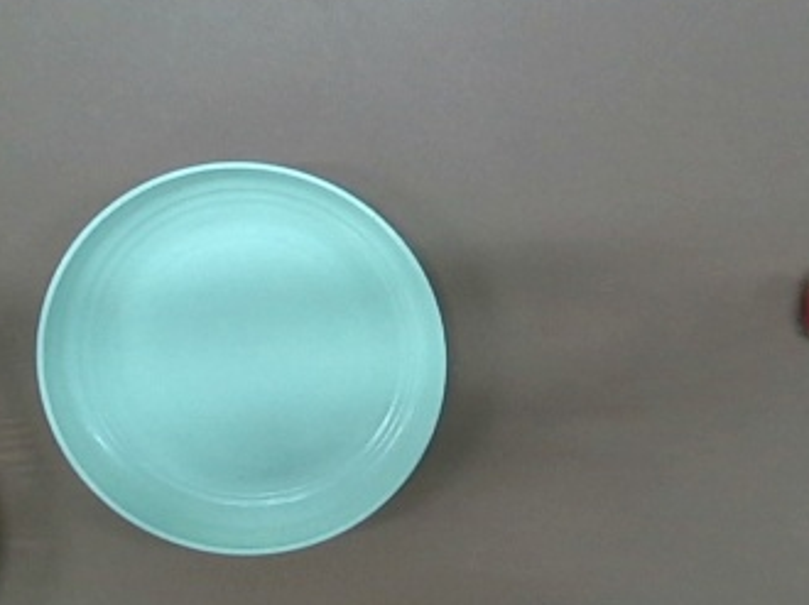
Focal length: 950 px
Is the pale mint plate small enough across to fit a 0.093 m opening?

No

